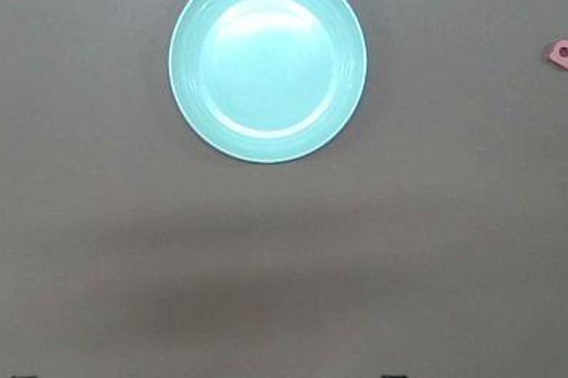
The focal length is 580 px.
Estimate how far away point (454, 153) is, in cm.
61.8
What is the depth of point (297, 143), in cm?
59.6
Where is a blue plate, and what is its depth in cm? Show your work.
Location: (267, 42)
Endpoints: (169, 62), (365, 62)
Apparent size = 365 - 169 = 196 px
Actual size ~ 19.6 cm
Depth = focal length * actual size / apparent size = 580 * 19.6 / 196 = 58.0 cm
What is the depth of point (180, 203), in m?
0.623
